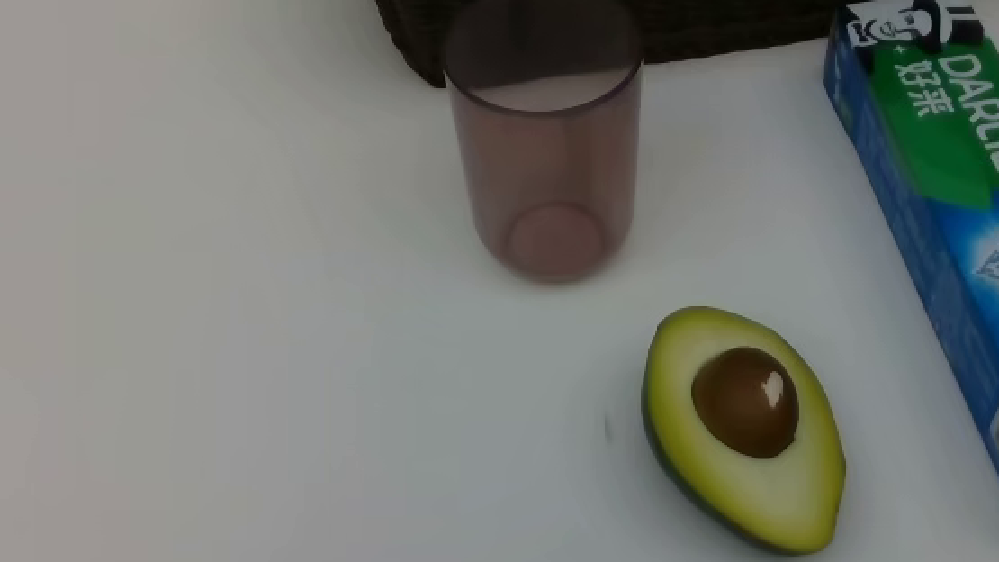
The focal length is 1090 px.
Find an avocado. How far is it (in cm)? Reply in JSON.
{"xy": [742, 429], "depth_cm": 34.7}
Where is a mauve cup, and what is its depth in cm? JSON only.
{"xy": [546, 54], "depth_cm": 39.2}
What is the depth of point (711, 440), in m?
0.349
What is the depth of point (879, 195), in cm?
44.7
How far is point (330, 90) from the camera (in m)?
0.491
